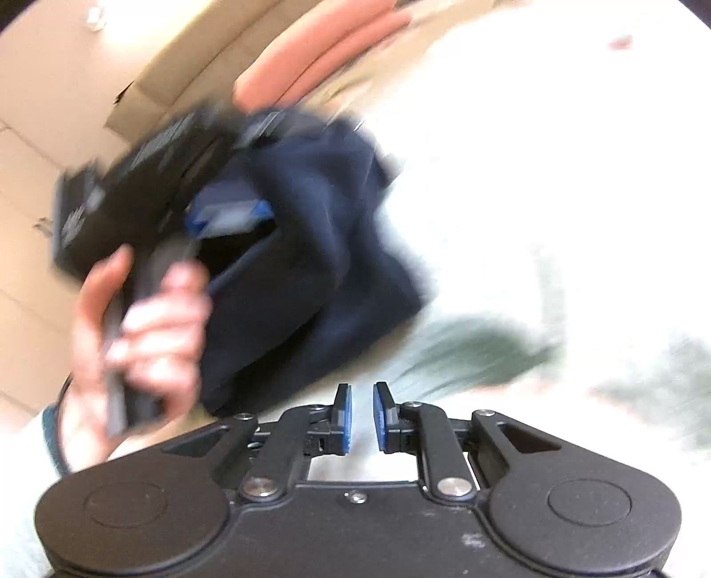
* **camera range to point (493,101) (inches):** 10.2
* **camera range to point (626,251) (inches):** 5.1
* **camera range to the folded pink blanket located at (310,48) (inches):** 28.9
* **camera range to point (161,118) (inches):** 46.5
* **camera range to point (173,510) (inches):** 1.7
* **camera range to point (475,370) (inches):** 6.2
